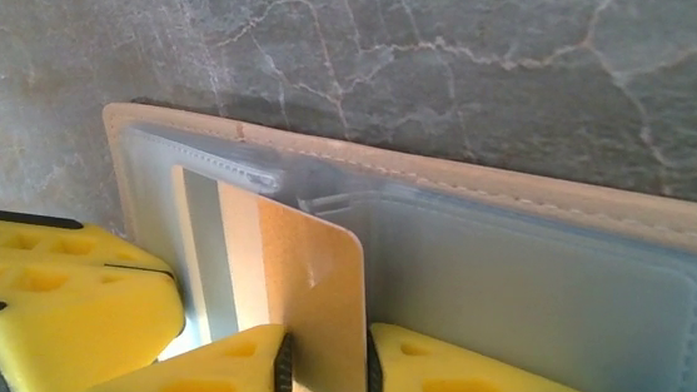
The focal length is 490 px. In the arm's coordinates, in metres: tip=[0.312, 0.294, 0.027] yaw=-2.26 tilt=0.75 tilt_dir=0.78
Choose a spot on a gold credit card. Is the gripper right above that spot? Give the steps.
Gold credit card: at (313, 272)
Where the gripper would land: (329, 345)
Error right in the picture ≈ 0.000 m
Error up in the picture ≈ 0.018 m
Picture right, in the arm's axes = (cos(yaw), sin(yaw)) = (cos(-2.26), sin(-2.26)) = (-0.636, -0.772)
Picture up, in the arm's axes = (-sin(yaw), cos(yaw)) = (0.772, -0.636)
Move = error right × picture right + error up × picture up = 0.000 × (-0.636, -0.772) + 0.018 × (0.772, -0.636) = (0.014, -0.011) m
Goal = tip + move = (0.312, 0.294) + (0.014, -0.011) = (0.326, 0.283) m
Distance to move = √(0.014² + (-0.011)²) = 0.018 m
Lined up (within 0.02 m)? 0.018 < 0.02, so yes
